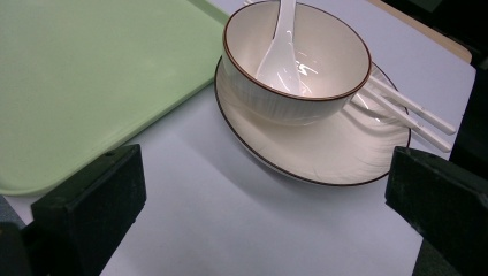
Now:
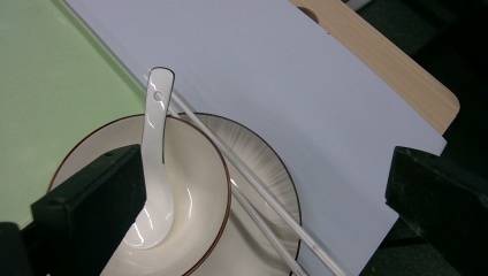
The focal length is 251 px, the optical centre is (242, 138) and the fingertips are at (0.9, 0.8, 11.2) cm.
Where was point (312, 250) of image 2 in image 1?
[419, 112]
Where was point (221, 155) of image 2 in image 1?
[356, 33]
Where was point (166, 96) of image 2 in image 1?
out of view
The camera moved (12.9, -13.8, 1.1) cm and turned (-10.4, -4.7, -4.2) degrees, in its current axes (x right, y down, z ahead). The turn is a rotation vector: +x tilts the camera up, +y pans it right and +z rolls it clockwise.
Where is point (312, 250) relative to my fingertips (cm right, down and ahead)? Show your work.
In image 1: (419, 112)
Lens distortion: small
Without the rotation = (419, 112) rotated by (10.4, 4.7, 4.2) degrees = (462, 77)
Disparity in y = 77 − 250 = -173 px
Pixels from centre = 77 − 138 = -61 px
Depth = (focal length × move down − pixels from centre × move ahead) / disparity = (251 × (-13.8) − (-61) × 1.1) / (-173) = (-3463.8 − (-67.1)) / (-173) = -3396.7 / (-173) = 19.6 cm
Right of the camera = (x − centre x) × depth / focal length = (312 − 242) × 19.6 / 251 = 5.5 cm
Down from the camera = (y − centre y) × depth / focal length = (250 − 138) × 19.6 / 251 = 8.7 cm
From the fingertips = (right, down, depth) − fingertips = (5.5, 8.7, 19.6) − (0.9, 0.8, 11.2) = (4.6, 7.9, 8.4) cm
Between the fingers? no
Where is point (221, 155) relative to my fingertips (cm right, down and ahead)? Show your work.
In image 1: (356, 33)
Lens distortion: small
Without the rotation = (356, 33) rotated by (10.4, 4.7, 4.2) degrees = (406, -21)
Disparity in x = 406 − 221 = 185 px
Pixels from centre = 406 − 242 = 164 px
Depth = (focal length × move right − pixels from centre × move ahead) / disparity = (251 × 12.9 − 164 × 1.1) / 185 = (3237.9 − 180.4) / 185 = 3057.5 / 185 = 16.5 cm
Right of the camera = (x − centre x) × depth / focal length = (221 − 242) × 16.5 / 251 = -1.4 cm
Down from the camera = (y − centre y) × depth / focal length = (155 − 138) × 16.5 / 251 = 1.1 cm
From the fingertips = (right, down, depth) − fingertips = (-1.4, 1.1, 16.5) − (0.9, 0.8, 11.2) = (-2.3, 0.3, 5.3) cm
Between the fingers? no
